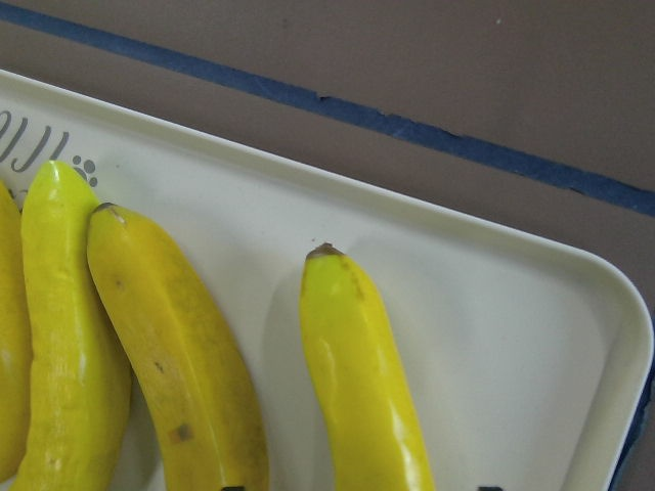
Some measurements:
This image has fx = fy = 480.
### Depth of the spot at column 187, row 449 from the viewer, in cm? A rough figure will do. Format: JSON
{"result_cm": 19}

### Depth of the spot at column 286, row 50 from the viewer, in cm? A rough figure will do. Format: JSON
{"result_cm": 23}

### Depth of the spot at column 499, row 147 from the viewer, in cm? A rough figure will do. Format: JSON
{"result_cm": 20}

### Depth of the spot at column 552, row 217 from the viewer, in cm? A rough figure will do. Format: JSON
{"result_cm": 20}

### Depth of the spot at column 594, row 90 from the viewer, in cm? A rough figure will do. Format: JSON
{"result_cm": 20}

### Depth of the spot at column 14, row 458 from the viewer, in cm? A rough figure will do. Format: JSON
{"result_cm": 21}

